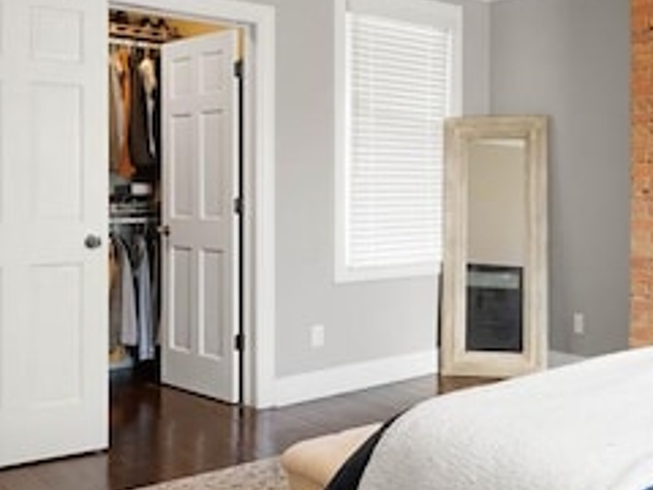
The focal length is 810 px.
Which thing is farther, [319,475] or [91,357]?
[91,357]

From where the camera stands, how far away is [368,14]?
15.5 feet

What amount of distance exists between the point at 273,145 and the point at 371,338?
1290mm

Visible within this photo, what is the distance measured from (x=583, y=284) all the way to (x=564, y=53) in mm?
1403

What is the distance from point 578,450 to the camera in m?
1.47

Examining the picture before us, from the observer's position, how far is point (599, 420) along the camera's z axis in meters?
1.63

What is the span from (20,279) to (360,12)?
2.26m

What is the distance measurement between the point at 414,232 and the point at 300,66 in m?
1.25

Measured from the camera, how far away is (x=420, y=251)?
507 centimetres

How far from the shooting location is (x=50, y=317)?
3873 millimetres

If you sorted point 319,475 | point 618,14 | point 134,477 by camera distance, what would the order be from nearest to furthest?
point 319,475 → point 134,477 → point 618,14

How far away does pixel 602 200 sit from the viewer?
4501 mm

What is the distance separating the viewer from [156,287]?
5330mm

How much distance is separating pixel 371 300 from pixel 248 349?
0.77 metres

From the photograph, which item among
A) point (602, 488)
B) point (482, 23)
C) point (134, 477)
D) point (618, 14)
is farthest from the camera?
point (482, 23)

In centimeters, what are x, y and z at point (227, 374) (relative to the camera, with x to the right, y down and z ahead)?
(-48, 68, 465)

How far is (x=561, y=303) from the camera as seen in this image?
4809 millimetres

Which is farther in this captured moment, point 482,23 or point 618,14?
point 482,23

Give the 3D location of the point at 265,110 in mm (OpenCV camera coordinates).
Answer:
(-294, -722, 4425)

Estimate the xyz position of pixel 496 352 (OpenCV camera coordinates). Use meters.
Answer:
(1.05, 0.65, 4.92)

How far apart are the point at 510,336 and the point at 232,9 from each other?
245 centimetres

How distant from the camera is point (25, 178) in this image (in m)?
3.78
